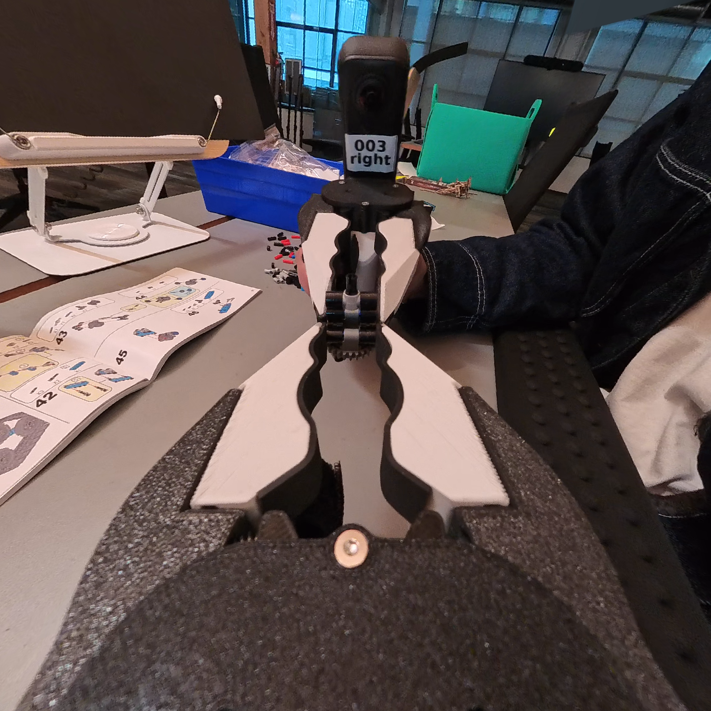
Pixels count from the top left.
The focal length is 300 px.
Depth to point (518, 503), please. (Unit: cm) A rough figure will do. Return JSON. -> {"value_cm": 6}
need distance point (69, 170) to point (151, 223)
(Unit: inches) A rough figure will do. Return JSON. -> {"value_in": 125}
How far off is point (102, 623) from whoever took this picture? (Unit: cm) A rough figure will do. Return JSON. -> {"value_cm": 5}
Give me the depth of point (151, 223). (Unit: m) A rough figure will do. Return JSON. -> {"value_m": 0.50}
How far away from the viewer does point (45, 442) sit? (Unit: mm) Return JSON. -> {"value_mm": 192}
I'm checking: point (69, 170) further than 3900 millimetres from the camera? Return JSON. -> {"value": false}
